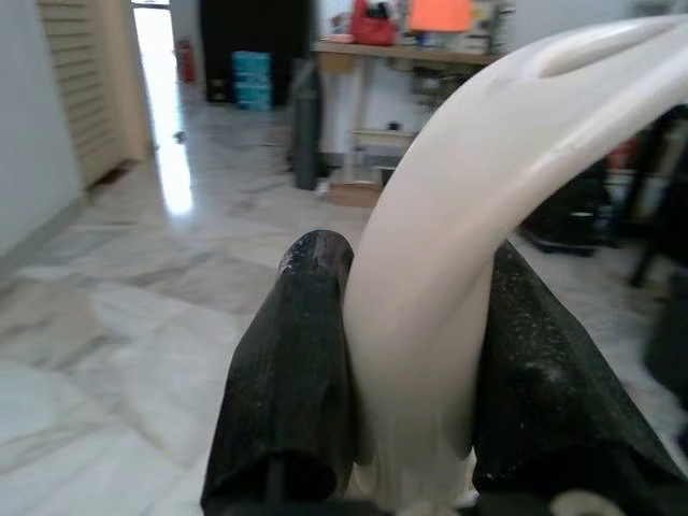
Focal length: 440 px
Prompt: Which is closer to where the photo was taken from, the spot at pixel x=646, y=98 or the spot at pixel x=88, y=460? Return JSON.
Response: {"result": "spot at pixel x=646, y=98"}

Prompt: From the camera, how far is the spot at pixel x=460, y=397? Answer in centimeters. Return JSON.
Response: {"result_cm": 6.2}

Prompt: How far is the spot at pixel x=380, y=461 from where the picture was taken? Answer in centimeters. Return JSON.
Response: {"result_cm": 6.8}

